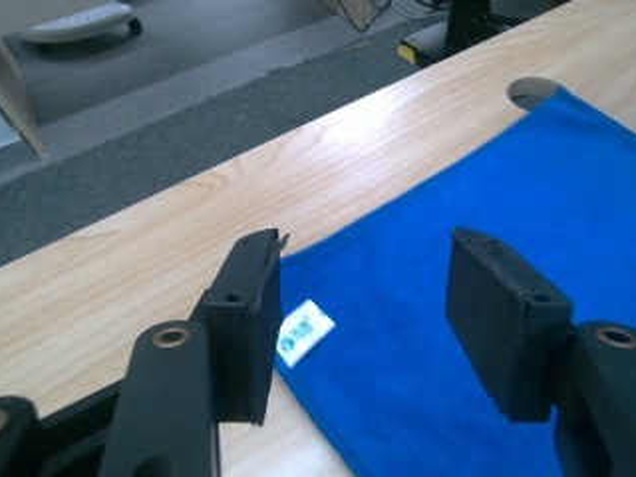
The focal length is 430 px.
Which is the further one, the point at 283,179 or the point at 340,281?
the point at 283,179

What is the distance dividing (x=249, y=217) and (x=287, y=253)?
40 mm

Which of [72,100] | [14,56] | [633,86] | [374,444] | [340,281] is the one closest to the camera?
[374,444]

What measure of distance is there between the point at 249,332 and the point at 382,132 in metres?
0.285

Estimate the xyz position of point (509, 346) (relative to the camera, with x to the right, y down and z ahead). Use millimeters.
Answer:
(33, 19, 75)

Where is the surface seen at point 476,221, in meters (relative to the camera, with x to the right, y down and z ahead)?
(0.102, -0.011, 0.276)

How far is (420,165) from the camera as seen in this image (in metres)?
0.310

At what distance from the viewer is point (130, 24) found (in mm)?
1594

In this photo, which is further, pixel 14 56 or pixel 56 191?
pixel 14 56

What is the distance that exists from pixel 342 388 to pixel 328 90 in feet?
4.070

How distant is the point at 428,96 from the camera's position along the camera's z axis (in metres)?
0.357

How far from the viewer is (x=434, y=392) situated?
213mm

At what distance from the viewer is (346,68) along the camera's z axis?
139.9 cm

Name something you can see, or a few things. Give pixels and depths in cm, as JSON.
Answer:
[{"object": "small white label", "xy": [305, 330], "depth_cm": 23.6}]

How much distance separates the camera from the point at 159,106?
1336 millimetres

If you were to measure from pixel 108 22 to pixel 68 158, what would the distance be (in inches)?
23.39

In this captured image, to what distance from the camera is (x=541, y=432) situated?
19.9 centimetres

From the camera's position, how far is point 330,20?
1583mm
